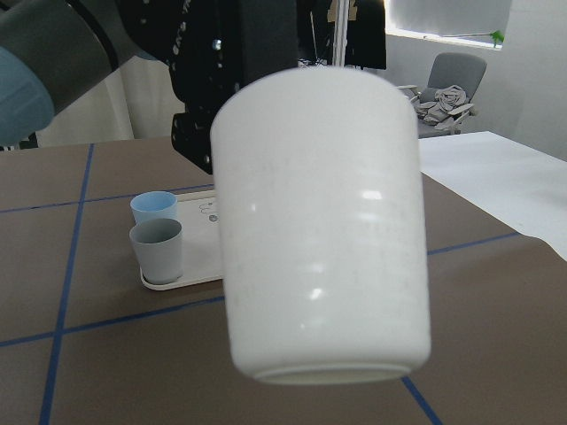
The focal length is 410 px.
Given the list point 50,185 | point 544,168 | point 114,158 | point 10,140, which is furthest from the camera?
point 544,168

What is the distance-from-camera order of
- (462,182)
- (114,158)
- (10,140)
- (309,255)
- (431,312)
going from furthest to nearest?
(462,182), (114,158), (431,312), (10,140), (309,255)

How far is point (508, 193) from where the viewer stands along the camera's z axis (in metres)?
1.171

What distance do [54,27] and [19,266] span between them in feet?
1.665

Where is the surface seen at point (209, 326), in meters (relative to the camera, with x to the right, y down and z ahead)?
(-0.103, 0.158, 0.561)

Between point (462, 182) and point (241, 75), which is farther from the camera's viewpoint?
point (462, 182)

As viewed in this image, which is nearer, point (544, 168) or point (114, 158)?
point (114, 158)

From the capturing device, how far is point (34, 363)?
50.3 cm

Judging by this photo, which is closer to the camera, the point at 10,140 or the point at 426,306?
the point at 426,306

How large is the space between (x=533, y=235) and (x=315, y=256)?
1.032 m

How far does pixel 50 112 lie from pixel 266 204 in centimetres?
28.9

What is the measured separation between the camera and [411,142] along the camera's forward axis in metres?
0.153

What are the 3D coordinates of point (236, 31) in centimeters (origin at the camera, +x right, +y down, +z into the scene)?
(-2.2, -8.4, 19.2)

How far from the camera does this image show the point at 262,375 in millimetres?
130

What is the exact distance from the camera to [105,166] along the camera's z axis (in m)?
1.062

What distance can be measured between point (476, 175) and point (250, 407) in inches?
42.93

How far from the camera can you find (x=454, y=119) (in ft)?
9.044

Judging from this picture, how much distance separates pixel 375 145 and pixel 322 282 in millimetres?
50

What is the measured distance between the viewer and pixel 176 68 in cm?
25.3

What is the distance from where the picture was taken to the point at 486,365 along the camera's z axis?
50.6 cm

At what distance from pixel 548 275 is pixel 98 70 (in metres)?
0.705

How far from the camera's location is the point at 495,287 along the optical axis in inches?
25.17

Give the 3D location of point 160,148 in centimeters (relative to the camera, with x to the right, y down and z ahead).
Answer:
(-35.6, -18.1, 117.8)
